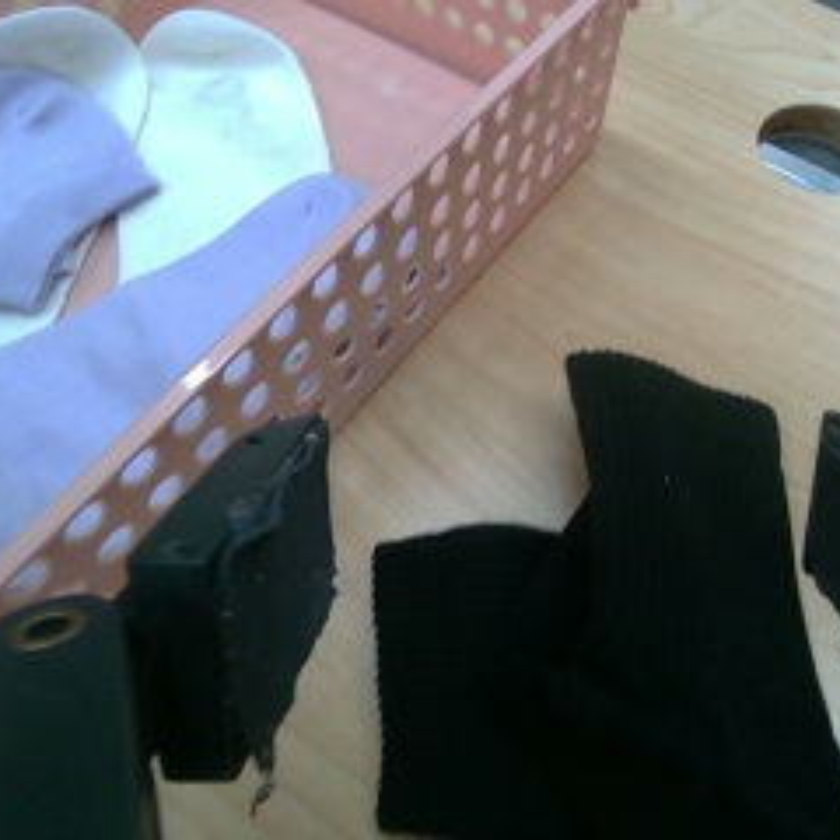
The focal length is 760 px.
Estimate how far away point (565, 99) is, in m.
0.242
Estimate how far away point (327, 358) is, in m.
0.206
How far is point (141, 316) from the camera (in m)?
0.249
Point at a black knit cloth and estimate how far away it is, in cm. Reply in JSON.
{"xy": [603, 708], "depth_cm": 16.0}
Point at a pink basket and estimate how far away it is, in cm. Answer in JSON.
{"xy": [495, 131], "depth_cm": 21.1}
